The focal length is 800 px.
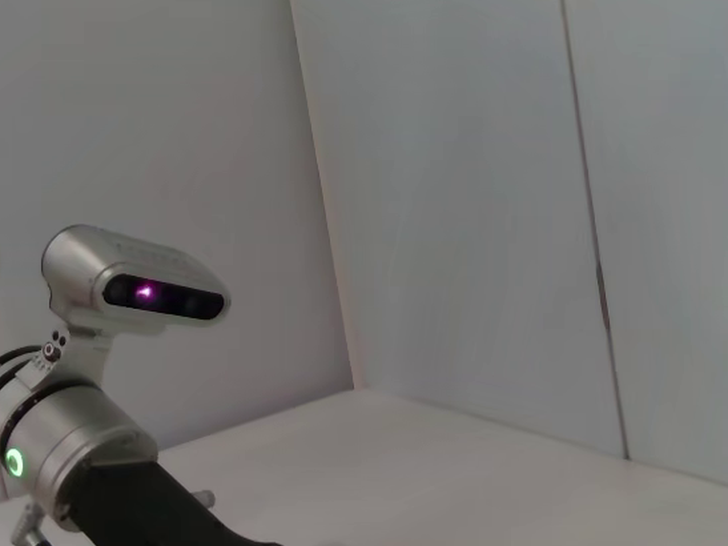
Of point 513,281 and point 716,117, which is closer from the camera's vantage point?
point 716,117

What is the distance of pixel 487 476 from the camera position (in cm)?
56.6

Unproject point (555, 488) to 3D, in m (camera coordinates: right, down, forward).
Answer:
(0.126, 0.142, 0.531)

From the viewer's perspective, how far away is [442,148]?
0.654 metres

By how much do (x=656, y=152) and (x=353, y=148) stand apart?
0.332 m

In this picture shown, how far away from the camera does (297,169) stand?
801mm

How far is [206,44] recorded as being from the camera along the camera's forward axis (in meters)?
0.754

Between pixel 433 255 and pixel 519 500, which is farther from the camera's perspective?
pixel 433 255

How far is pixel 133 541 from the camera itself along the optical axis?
342 mm

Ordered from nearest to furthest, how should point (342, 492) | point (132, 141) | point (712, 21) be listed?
point (712, 21), point (342, 492), point (132, 141)

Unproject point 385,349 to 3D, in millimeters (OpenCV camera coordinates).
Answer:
(21, 74, 778)

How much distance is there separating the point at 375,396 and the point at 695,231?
15.16 inches

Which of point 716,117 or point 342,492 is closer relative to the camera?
point 716,117

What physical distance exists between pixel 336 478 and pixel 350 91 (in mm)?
352

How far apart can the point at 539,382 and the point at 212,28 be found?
0.439 metres

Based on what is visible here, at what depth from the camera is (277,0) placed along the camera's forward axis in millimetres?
787

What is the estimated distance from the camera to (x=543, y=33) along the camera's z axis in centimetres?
54.7

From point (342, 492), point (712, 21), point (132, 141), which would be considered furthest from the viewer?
point (132, 141)

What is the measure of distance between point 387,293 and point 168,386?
218 mm

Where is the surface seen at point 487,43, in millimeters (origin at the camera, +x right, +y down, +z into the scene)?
(91, -169, 591)

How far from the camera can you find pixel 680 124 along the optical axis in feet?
1.548

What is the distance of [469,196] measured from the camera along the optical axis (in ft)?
2.090

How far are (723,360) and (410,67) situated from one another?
0.342m
